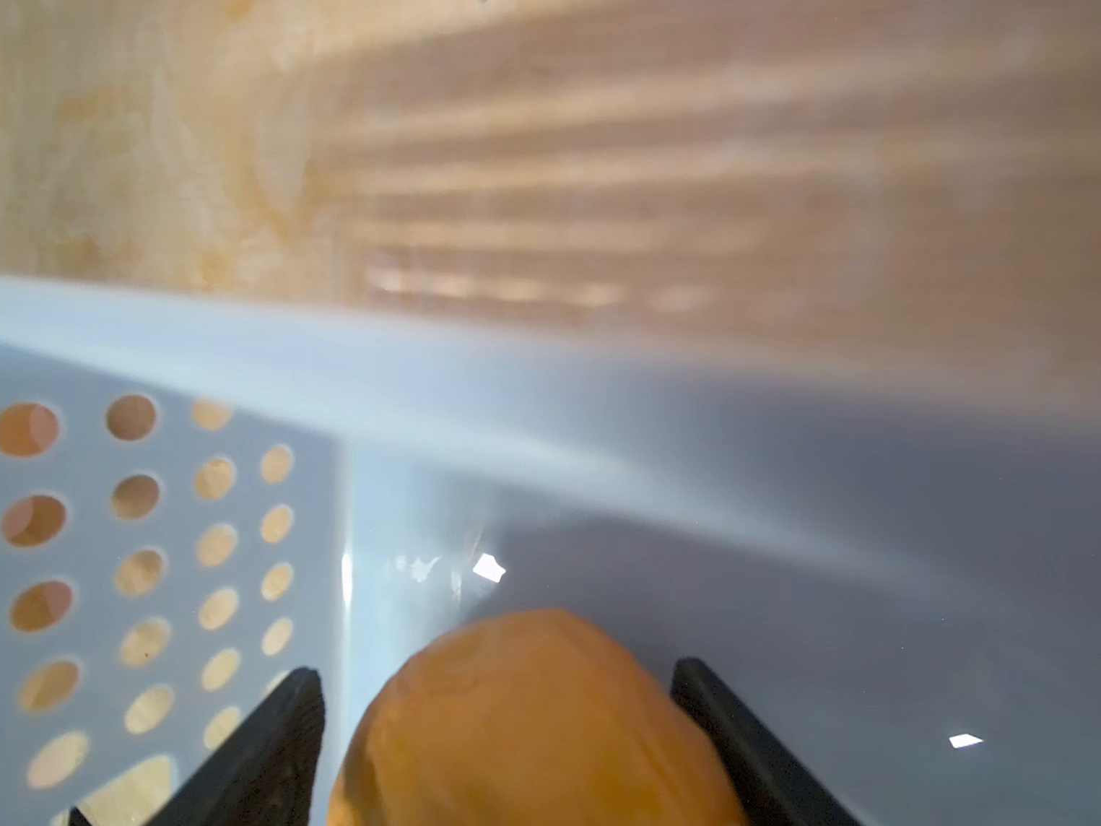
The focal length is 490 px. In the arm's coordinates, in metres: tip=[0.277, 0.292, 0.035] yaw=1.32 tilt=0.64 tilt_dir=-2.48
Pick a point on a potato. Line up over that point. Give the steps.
Potato: at (534, 749)
Going straight down, the gripper lands at: (500, 694)
Gap right in the image ≈ 0.017 m
Gap up in the image ≈ 0.010 m, ignoring height (the point only appears below the landing spot because of the viewpoint)
Image right, in the arm's axes = (cos(yaw), sin(yaw)) = (cos(1.32), sin(1.32)) = (0.248, 0.969)
Image up, in the arm's axes = (-sin(yaw), cos(yaw)) = (-0.969, 0.248)
Move = gap right × image right + gap up × image up = 0.017 × (0.248, 0.969) + 0.010 × (-0.969, 0.248) = (-0.005, 0.019) m
New position = tip + move = (0.277, 0.292) + (-0.005, 0.019) = (0.272, 0.311) m
Distance to move = √((-0.005)² + 0.019²) = 0.01965 m
Lined up to begin with (within 0.02 m)? 0.01965 < 0.02, so yes
